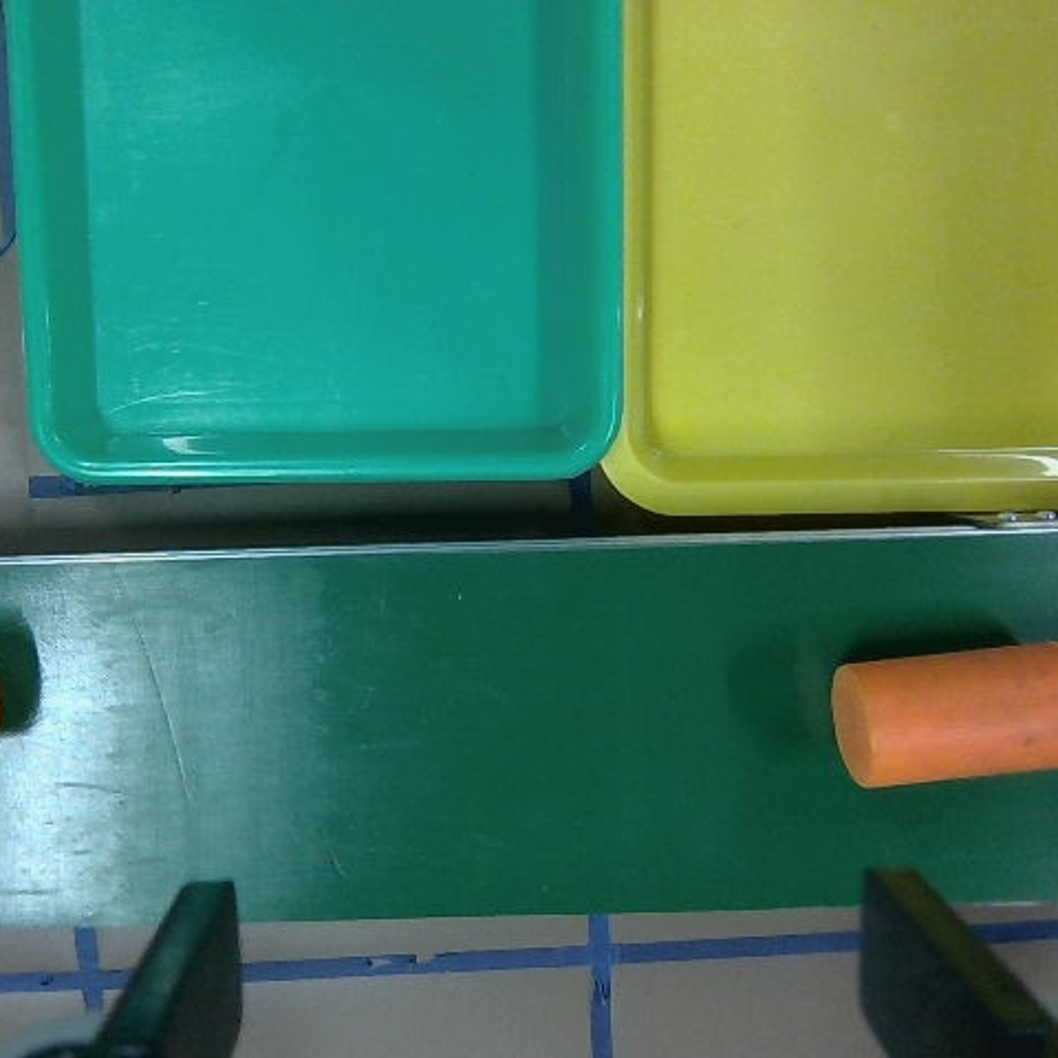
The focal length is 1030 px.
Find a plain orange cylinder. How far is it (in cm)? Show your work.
Location: (1003, 710)
Edge pixels: (960, 654), (973, 777)
Size in pixels = sqrt((973 - 960)^2 + (777 - 654)^2) = 124 px
Actual size ≈ 4.6 cm
Depth = focal length * actual size / size in pixels = 1030 * 4.6 / 124 = 38.2 cm
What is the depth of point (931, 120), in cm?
44.1
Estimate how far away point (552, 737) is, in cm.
40.4
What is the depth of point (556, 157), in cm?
44.0
